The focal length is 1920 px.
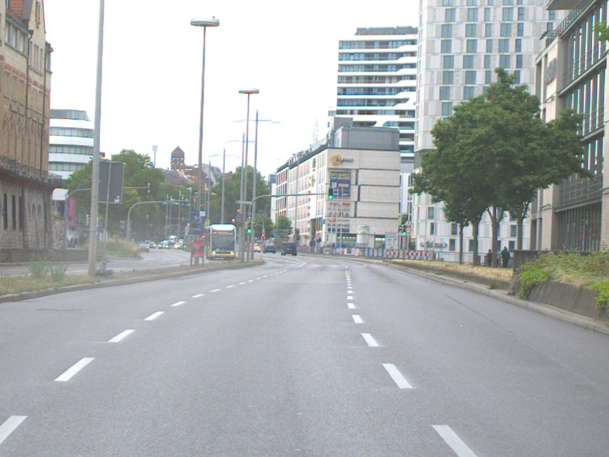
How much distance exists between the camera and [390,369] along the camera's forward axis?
19459 millimetres

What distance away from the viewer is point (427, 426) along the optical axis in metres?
13.8

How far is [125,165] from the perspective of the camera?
193 ft

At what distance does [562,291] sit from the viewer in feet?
119

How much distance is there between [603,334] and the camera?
2669cm
